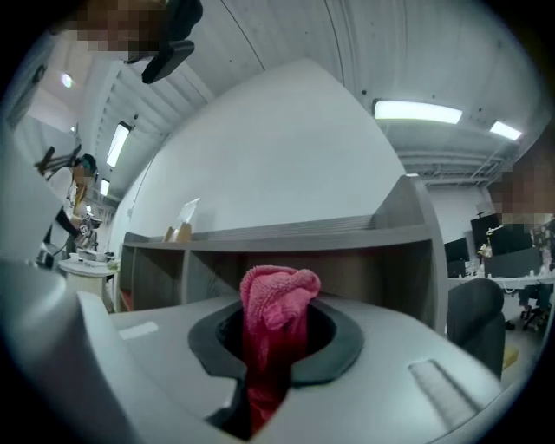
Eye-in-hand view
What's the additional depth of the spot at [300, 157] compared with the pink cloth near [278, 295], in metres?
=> Just about 0.228 m.
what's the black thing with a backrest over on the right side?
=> an office chair
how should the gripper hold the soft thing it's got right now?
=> keep a gentle but steady grip so the fabric doesn't slip out, and watch that the loose end doesn't snag.
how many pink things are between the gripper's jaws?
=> just one
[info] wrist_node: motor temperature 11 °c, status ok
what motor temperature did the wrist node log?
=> it logged a motor temperature of 11 °c.
